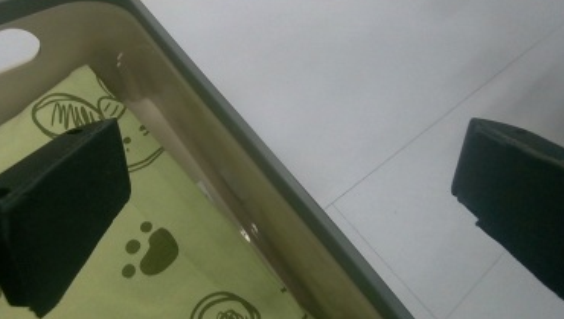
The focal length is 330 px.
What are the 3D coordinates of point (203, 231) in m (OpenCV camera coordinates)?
(-0.041, 0.037, 0.169)

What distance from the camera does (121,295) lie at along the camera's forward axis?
154 mm

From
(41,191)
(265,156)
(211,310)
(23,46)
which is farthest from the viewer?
(23,46)

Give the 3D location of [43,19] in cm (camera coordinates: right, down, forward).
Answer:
(-13.4, -7.9, 17.9)

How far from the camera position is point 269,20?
30.6 cm

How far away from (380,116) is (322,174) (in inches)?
2.86

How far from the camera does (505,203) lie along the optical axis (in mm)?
75

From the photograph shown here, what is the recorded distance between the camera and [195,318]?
0.153 metres

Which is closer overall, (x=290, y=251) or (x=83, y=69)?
(x=290, y=251)

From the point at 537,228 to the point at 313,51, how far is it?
0.815ft

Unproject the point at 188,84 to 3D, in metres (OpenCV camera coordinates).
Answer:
(-0.046, -0.036, 0.159)

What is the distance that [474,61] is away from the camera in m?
0.304

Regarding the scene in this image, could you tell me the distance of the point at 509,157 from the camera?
0.073 meters

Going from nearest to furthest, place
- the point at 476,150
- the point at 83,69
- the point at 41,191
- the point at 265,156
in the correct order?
the point at 41,191 < the point at 476,150 < the point at 265,156 < the point at 83,69

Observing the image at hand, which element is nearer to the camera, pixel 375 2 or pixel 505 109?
pixel 505 109

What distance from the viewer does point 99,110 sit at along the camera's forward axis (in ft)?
0.657

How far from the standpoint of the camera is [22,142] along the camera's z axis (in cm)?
18.4

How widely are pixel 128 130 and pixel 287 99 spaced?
0.393 feet

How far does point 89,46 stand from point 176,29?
101mm

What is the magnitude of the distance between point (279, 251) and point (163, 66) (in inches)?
4.61

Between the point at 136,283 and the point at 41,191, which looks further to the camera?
the point at 136,283

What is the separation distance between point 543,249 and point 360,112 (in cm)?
20.1

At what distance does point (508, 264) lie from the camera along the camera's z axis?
8.39 inches
